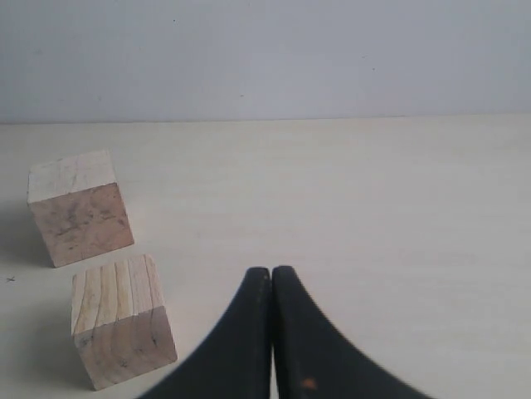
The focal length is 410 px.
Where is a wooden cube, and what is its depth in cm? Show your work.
Position in the image: (120, 324)
Edge pixels: (104, 266), (133, 376)
Apparent size = sqrt((133 - 104)^2 + (376 - 266)^2) = 114 px
True size: about 8.2 cm
Distance from the camera = focal length * true size / apparent size = 410 * 8.2 / 114 = 29.5 cm
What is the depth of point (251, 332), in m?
0.082
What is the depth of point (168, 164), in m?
0.568
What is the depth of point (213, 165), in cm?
56.0
